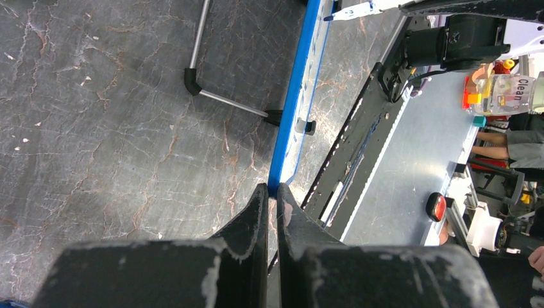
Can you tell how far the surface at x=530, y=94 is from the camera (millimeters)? 725 mm.
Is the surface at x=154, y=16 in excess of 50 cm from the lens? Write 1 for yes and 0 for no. 0
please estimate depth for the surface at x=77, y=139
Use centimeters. 21.3 cm.
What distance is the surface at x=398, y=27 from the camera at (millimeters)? 486 mm.
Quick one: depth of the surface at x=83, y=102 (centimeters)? 21.2 cm.
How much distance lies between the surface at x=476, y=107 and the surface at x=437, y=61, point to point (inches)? 18.7 in.
